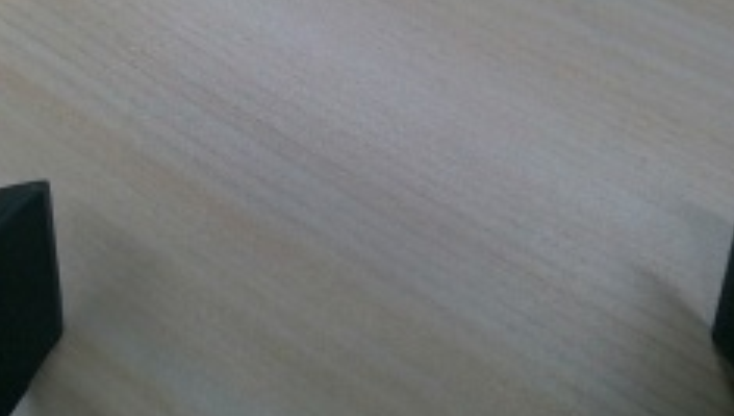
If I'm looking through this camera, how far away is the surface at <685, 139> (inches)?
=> Measured from the camera, the surface at <685, 139> is 4.5 inches away.
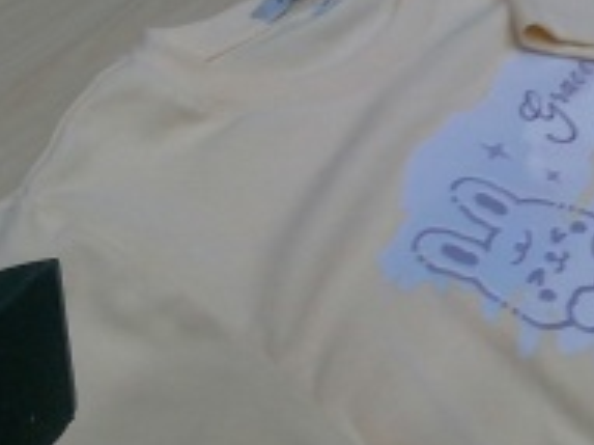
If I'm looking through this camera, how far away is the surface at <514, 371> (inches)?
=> Measured from the camera, the surface at <514, 371> is 8.6 inches away.
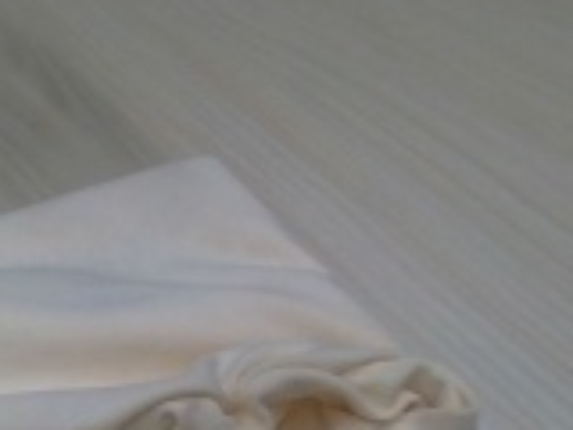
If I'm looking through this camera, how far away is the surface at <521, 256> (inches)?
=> Measured from the camera, the surface at <521, 256> is 10.9 inches away.
